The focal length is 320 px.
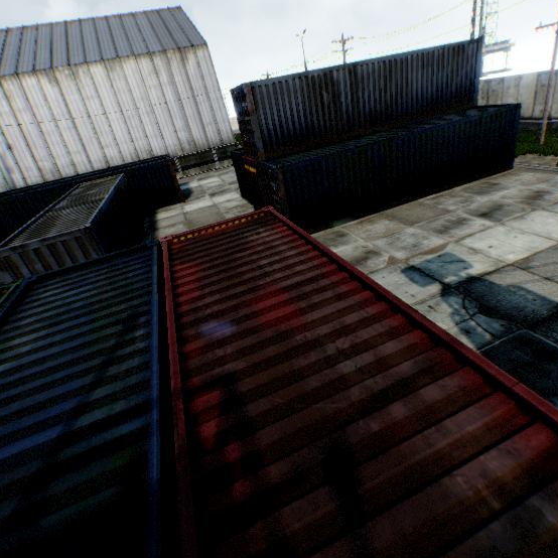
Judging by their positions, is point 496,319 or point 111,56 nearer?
point 496,319

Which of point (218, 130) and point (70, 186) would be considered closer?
point (70, 186)

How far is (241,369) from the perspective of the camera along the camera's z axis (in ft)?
10.7

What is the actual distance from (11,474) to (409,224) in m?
12.7

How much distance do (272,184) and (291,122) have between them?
325cm

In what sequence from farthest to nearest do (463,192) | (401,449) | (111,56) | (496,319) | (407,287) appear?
1. (111,56)
2. (463,192)
3. (407,287)
4. (496,319)
5. (401,449)

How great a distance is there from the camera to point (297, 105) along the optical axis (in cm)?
1361

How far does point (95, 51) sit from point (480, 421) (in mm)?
42131

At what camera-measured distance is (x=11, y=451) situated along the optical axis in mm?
2972

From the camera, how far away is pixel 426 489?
2014 millimetres

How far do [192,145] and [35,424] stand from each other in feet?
115

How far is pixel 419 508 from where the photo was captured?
194 centimetres

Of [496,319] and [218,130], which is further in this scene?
[218,130]

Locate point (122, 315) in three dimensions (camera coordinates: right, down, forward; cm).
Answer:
(-222, 52, 469)

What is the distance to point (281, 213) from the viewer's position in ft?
43.1

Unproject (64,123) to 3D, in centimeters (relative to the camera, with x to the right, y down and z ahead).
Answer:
(-2010, -1467, 3056)

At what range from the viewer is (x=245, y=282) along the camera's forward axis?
191 inches

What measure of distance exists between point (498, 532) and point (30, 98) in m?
40.6

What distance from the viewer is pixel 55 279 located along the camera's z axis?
6.49m

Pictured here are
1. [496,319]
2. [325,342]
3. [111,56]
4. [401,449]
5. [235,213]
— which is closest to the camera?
[401,449]

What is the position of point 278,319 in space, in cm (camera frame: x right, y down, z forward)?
(0, 49, 388)

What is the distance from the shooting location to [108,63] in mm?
30471

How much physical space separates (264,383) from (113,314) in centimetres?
292
